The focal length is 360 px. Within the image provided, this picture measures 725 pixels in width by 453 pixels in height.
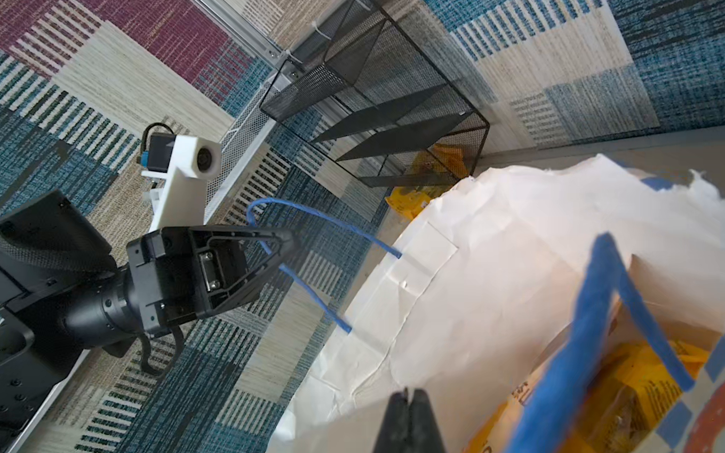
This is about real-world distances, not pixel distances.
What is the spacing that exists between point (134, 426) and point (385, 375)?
684 mm

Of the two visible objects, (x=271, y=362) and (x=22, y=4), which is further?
(x=271, y=362)

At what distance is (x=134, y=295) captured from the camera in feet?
0.989

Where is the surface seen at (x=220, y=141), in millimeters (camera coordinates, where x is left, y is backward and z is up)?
(300, -820, 175)

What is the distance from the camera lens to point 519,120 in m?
0.610

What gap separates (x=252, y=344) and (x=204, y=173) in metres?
0.630

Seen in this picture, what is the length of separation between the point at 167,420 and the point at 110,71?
64.4 cm

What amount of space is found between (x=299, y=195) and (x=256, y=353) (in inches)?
13.97

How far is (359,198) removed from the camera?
0.986 metres

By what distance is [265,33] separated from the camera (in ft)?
2.607

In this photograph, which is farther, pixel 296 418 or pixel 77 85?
pixel 77 85

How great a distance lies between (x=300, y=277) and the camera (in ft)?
3.017

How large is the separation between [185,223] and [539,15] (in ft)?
1.540

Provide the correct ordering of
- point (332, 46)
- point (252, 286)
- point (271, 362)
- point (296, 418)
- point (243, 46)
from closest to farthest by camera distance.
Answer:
1. point (252, 286)
2. point (296, 418)
3. point (332, 46)
4. point (243, 46)
5. point (271, 362)

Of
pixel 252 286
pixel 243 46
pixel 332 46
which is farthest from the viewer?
pixel 243 46

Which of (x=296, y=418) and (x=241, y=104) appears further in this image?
(x=241, y=104)

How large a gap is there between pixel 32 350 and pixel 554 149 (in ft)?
2.265

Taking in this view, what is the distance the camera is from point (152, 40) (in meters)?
0.748

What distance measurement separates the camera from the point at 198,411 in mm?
826

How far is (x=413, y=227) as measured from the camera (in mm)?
315

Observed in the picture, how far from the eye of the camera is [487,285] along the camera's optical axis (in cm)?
30.3

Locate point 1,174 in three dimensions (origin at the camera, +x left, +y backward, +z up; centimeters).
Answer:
(57.9, -66.2, 8.2)

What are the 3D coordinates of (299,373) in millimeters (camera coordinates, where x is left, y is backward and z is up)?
(147, -929, -336)
